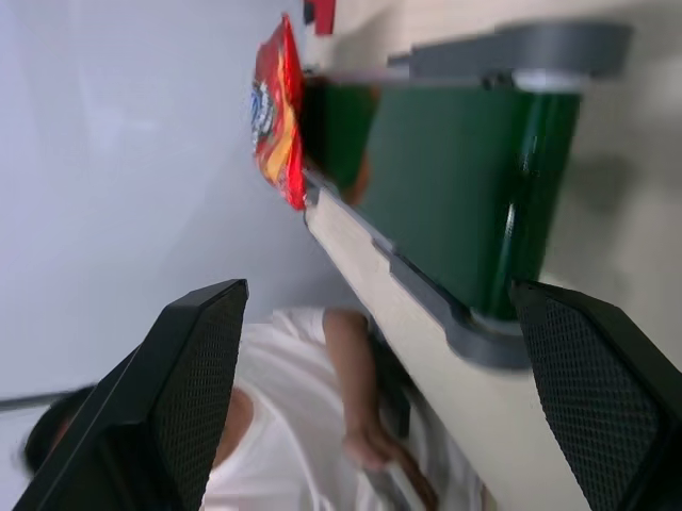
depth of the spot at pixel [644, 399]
It's about 6.0 centimetres away.
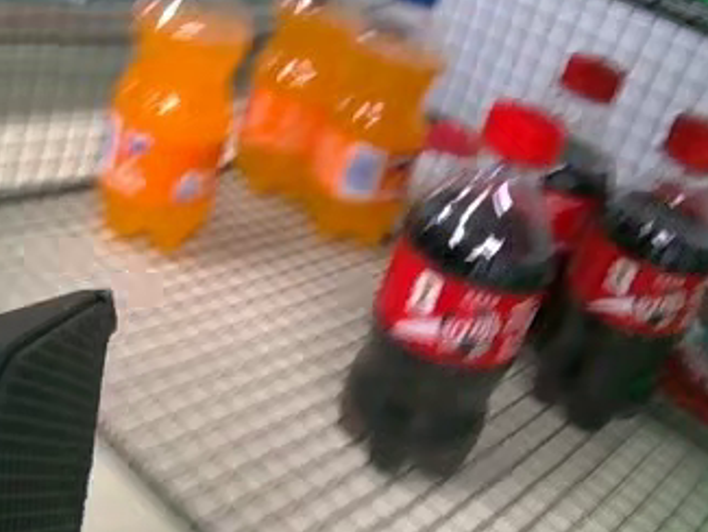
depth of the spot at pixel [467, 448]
It's about 38.2 centimetres away.
